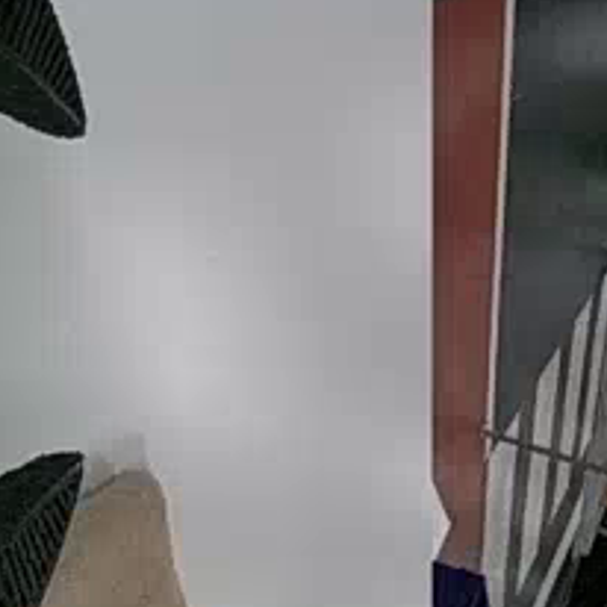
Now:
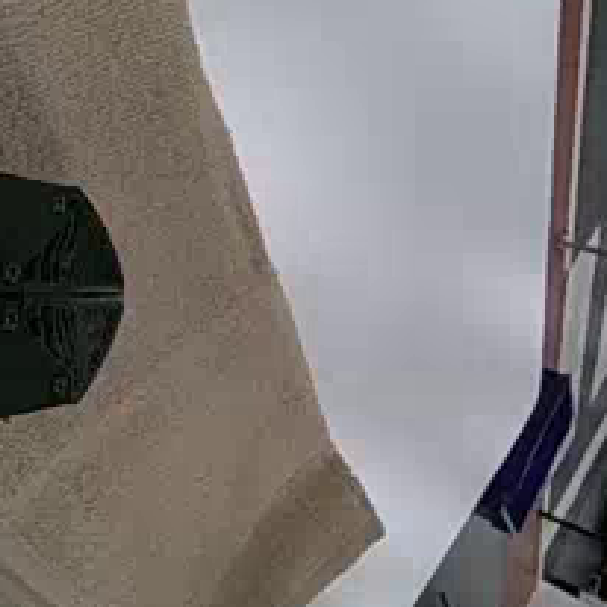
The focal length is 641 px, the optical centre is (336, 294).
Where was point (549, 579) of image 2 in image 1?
out of view
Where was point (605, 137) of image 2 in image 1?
[521, 331]
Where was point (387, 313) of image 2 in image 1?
[259, 580]
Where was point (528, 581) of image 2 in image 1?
out of view
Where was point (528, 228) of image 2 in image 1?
[409, 475]
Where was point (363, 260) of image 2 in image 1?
[236, 538]
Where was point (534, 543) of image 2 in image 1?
out of view
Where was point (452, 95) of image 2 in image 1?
[326, 386]
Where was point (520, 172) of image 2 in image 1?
[397, 431]
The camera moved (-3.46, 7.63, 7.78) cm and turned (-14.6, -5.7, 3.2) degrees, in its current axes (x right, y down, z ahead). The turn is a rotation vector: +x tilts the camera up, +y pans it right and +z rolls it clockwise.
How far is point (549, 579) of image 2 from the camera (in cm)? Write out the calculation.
In image 1: out of view, so can't triangulate
Depth ≈ 613.0 cm
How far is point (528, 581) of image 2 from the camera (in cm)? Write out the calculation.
In image 1: out of view, so can't triangulate
Depth ≈ 556.6 cm
